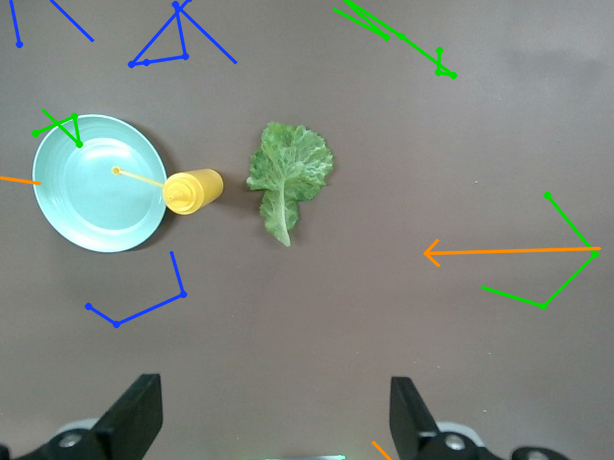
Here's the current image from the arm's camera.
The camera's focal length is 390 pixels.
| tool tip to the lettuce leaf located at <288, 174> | 426 mm |
